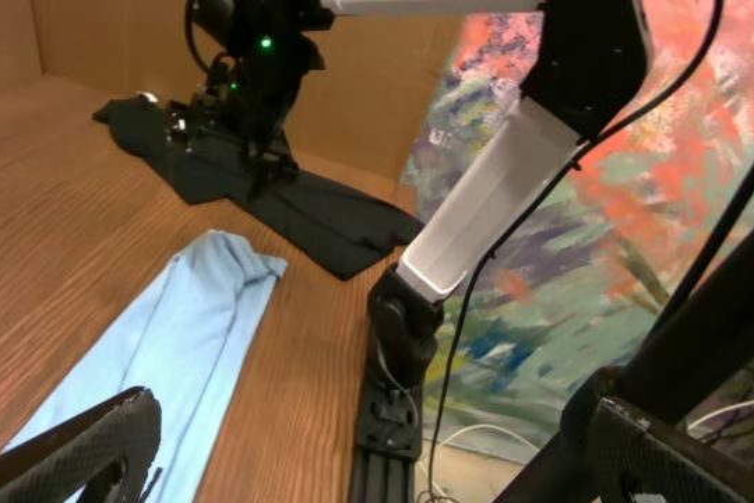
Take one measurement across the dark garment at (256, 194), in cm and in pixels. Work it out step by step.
True size ≈ 54.1 cm
Edges: (110, 130), (390, 252)
Apparent size = √((390 - 110)² + (252 - 130)²) = 305 px
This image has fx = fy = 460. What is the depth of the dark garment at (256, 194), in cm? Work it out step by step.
Depth = focal length × true size / apparent size = 460 × 54.1 / 305 = 81.6 cm
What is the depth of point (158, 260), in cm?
59.2
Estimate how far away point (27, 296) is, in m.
0.490
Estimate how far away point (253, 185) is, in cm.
54.9
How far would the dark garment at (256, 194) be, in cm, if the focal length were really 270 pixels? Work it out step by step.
Depth = focal length × true size / apparent size = 270 × 54.1 / 305 = 47.9 cm
